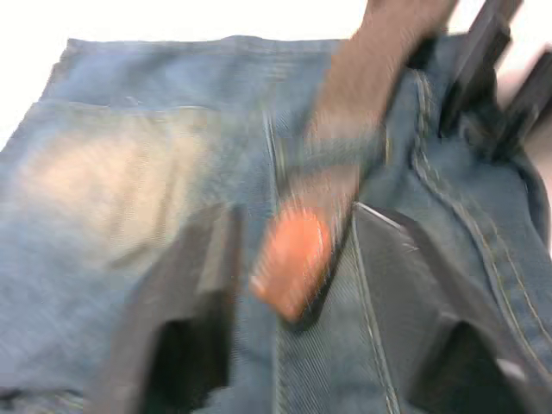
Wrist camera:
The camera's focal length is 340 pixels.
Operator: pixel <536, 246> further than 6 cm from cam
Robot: Yes
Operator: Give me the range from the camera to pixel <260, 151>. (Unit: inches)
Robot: 7.5
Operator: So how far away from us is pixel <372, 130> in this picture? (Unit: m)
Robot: 0.166
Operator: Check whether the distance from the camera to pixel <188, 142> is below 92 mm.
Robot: No
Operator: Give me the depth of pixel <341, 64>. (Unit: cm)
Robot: 18.0
